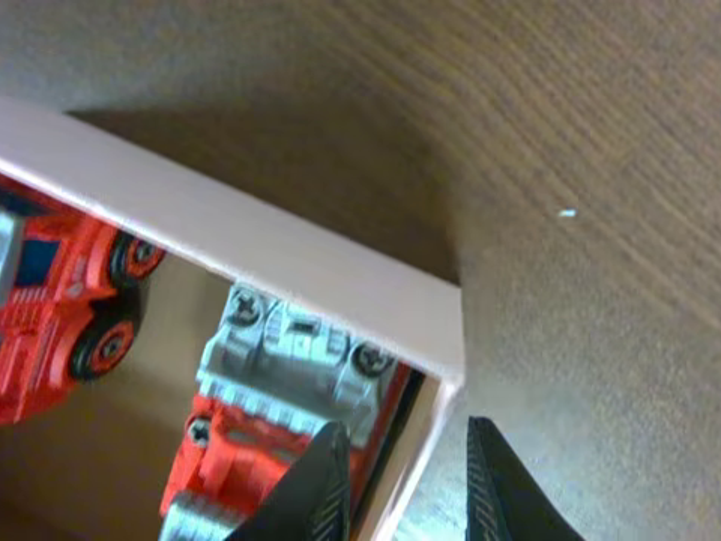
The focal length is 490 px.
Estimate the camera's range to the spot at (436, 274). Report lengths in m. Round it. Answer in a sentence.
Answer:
The spot at (436, 274) is at a depth of 0.19 m.
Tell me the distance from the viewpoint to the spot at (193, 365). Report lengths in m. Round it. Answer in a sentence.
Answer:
The spot at (193, 365) lies at roughly 0.22 m from the camera.
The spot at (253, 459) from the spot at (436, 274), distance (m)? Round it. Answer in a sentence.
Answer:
The vector from the spot at (253, 459) to the spot at (436, 274) has a length of 0.10 m.
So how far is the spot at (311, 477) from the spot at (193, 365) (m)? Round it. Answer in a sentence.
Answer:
The Euclidean distance from the spot at (311, 477) to the spot at (193, 365) measures 0.16 m.
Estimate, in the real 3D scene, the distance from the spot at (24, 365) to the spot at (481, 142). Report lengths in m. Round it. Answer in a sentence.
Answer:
Going straight from the spot at (24, 365) to the spot at (481, 142) covers 0.18 m.
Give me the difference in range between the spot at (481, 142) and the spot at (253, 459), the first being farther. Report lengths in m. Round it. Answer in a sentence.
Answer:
Relative to the camera, the spot at (481, 142) is deeper than the spot at (253, 459) by 0.05 m.
